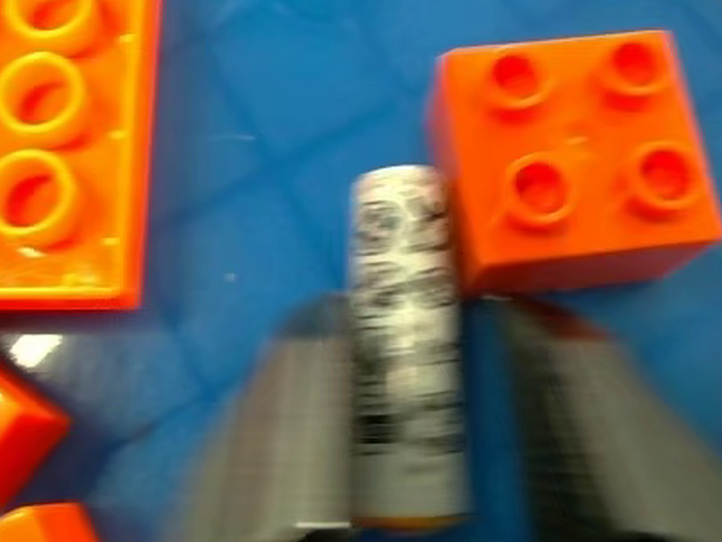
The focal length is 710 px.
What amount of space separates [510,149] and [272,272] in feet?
0.131

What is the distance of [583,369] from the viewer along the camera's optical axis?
0.075m

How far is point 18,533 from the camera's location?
0.266ft

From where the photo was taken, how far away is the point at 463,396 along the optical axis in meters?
0.107

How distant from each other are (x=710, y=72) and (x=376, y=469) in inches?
3.59

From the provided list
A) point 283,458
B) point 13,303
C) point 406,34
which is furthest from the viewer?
point 406,34

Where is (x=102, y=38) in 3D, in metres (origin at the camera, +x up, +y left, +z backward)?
(0.036, 0.040, -0.105)

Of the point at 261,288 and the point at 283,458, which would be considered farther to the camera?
the point at 261,288

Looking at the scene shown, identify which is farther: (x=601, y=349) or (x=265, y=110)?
(x=265, y=110)

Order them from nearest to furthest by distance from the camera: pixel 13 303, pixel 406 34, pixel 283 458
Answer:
pixel 283 458, pixel 13 303, pixel 406 34

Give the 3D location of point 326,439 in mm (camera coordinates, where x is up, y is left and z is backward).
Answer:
(-16, 3, -68)

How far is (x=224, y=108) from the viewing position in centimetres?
11.7

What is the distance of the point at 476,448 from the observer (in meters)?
0.104

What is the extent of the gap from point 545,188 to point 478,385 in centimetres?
3.1

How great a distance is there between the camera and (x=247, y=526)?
0.062 metres

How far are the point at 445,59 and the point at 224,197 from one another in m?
0.040

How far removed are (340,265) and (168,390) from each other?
3.2 centimetres

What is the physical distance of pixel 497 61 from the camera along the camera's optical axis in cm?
10.1

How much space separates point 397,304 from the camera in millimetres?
97

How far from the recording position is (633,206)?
0.096 m

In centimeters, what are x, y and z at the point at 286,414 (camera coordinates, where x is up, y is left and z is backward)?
(-1.4, 0.7, -7.1)

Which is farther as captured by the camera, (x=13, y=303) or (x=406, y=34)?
(x=406, y=34)

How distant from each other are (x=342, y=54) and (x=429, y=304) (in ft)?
0.166
